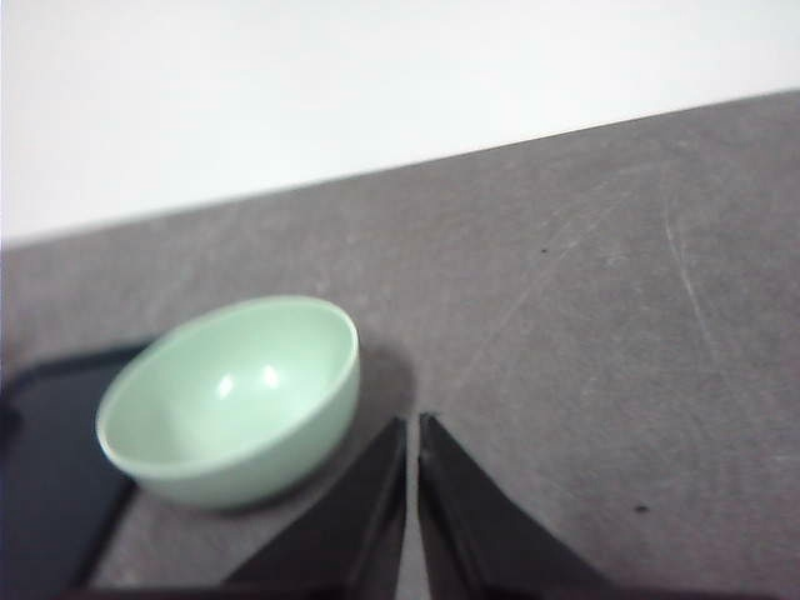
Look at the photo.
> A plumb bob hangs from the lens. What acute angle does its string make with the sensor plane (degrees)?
30
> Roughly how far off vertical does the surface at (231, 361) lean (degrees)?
13
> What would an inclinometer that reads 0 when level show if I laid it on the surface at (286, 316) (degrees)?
69
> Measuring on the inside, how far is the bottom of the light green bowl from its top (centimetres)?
5.5
